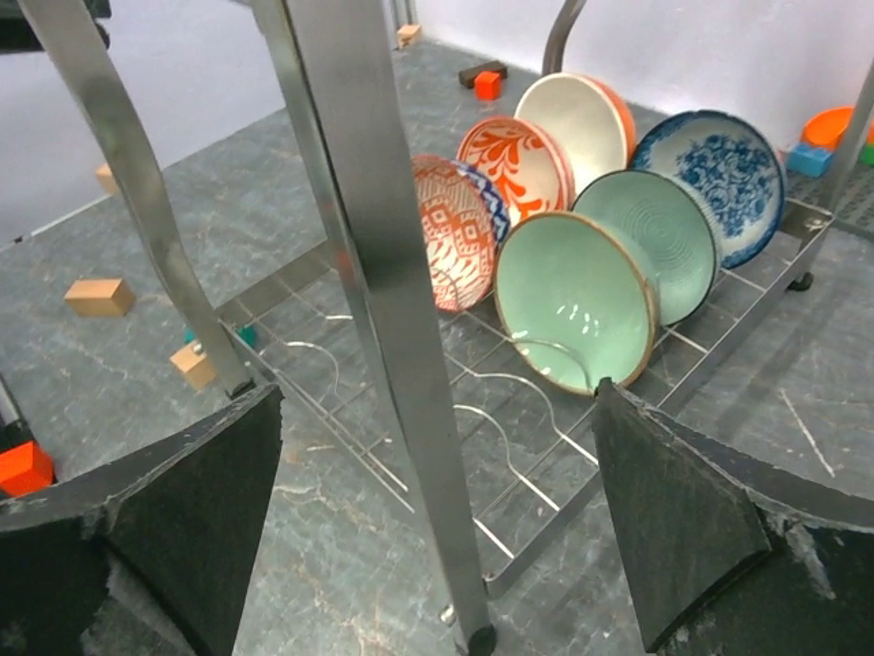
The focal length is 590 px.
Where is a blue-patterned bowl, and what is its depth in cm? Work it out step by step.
Pixel: (495, 204)
Opposite edges: (471, 165), (507, 236)
Span in the image = √((507 - 471)² + (236 - 165)²) = 80 px
Actual span ≈ 5.5 cm
Depth = focal length × actual span / span in the image = 590 × 5.5 / 80 = 40.6 cm
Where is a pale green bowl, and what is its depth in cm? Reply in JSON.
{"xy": [575, 290], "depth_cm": 38.4}
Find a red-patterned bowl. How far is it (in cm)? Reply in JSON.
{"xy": [455, 211], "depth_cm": 46.7}
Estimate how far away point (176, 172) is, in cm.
72.4
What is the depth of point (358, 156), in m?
0.11
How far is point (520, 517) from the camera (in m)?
0.38
